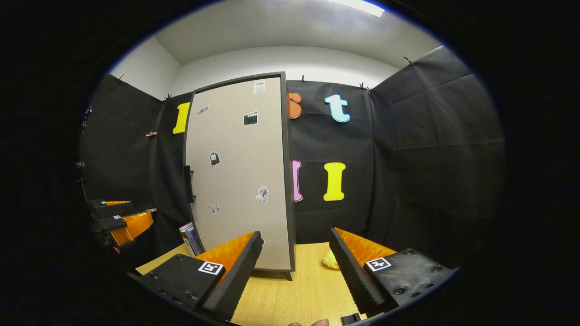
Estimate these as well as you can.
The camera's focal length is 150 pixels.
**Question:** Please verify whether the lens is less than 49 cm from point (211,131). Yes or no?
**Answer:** Yes

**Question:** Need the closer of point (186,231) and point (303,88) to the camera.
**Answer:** Closer: point (186,231)

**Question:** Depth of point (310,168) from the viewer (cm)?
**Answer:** The camera is 89.9 cm from point (310,168).

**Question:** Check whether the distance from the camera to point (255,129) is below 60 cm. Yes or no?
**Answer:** Yes

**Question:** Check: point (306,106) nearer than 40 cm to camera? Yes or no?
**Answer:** No

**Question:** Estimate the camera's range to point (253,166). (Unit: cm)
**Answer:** The camera is 33.8 cm from point (253,166).

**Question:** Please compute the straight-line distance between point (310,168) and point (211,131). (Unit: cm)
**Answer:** 66.1 cm or so.

